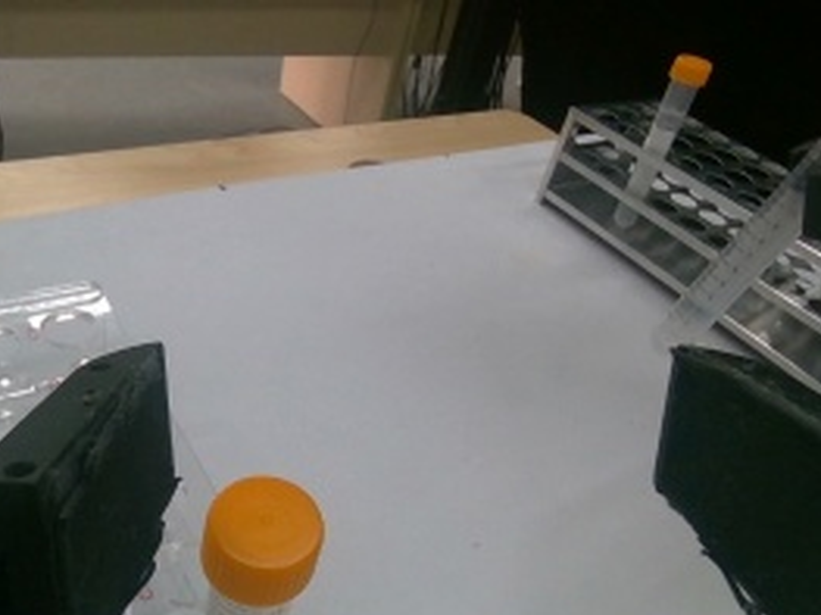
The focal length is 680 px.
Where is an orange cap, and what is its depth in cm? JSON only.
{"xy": [260, 547], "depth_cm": 11.4}
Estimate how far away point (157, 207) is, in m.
0.408
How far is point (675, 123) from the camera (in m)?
0.418
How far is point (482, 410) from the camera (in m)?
0.331
